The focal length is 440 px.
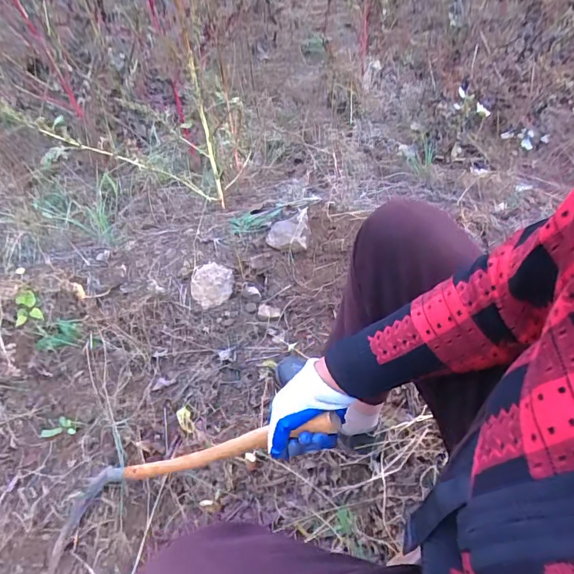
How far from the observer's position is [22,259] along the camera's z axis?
1.29 metres

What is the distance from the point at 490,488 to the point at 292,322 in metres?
0.74

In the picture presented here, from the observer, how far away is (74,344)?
1.00 meters

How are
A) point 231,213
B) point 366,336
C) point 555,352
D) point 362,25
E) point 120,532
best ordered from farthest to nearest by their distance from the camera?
1. point 362,25
2. point 231,213
3. point 120,532
4. point 366,336
5. point 555,352

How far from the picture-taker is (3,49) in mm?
1653

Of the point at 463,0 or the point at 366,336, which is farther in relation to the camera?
the point at 463,0

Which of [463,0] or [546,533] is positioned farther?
[463,0]

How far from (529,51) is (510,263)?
144.8cm

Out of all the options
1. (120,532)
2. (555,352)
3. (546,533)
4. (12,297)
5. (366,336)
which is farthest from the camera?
(12,297)

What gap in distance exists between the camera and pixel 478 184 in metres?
1.24

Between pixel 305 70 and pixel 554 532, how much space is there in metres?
1.91

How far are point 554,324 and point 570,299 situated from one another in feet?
0.06

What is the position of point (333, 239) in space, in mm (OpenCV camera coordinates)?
(114, -116, 1078)

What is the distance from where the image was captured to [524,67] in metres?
1.80

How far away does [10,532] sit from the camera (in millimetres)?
792

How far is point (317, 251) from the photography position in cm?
107.1

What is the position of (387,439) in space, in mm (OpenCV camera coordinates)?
(180, 274, 789)

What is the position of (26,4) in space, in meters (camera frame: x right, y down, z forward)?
(-0.897, -0.972, 1.511)

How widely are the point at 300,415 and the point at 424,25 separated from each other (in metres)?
2.32

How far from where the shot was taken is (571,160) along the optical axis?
154.5 centimetres

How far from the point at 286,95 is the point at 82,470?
1.50 metres

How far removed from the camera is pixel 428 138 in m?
1.35

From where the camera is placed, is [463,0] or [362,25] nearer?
[362,25]
